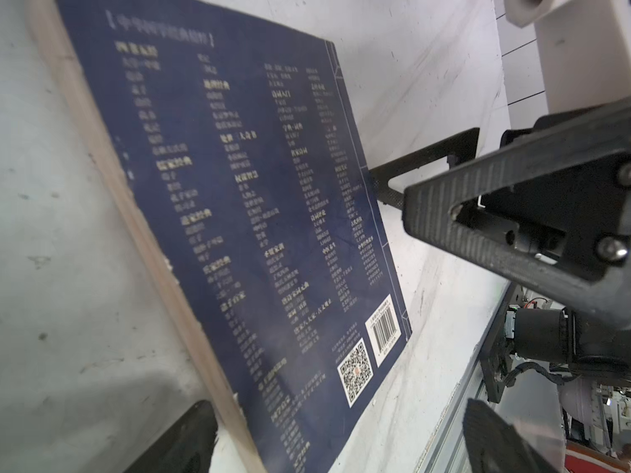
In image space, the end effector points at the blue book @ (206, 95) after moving up.
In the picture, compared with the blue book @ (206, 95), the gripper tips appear lower.
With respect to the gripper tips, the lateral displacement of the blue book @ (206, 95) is 43 mm left.
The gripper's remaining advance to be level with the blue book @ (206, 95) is 45 mm.
